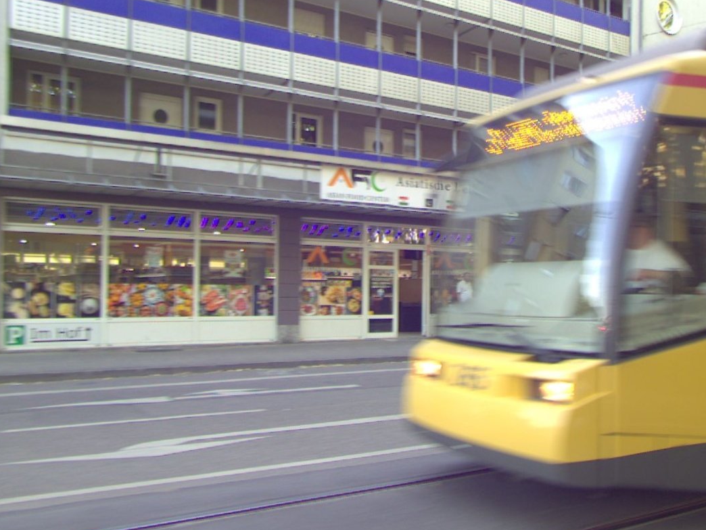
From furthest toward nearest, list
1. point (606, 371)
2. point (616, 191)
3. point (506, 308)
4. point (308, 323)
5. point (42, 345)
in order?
point (308, 323) > point (42, 345) > point (506, 308) > point (616, 191) > point (606, 371)

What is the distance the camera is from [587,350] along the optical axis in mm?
4331

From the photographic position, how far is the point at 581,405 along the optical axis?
4118 millimetres

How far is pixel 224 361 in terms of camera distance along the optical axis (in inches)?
527

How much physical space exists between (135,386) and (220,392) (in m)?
1.85

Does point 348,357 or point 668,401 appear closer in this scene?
point 668,401

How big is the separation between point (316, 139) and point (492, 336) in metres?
14.4

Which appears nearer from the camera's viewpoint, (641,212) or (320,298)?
(641,212)

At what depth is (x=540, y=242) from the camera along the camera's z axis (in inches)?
258

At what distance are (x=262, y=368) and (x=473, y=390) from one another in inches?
351

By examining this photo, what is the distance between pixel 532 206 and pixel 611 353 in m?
1.35

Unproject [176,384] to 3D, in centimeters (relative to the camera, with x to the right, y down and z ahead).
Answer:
(-296, 194, 1120)

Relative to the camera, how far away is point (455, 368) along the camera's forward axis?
5.32 metres

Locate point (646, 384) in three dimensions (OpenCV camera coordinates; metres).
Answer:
(1.80, 0.71, 4.06)

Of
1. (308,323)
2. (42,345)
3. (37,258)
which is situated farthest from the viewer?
(37,258)

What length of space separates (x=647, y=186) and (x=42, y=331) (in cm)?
1256

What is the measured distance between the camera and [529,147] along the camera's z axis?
5.46 meters

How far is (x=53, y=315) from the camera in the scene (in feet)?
44.7

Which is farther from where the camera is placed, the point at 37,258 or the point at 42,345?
the point at 37,258

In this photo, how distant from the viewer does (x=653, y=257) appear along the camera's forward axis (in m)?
5.00

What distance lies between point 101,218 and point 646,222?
12334 millimetres

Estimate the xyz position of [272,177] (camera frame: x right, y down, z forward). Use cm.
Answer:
(-193, -202, 1603)

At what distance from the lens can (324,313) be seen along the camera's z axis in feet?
55.1
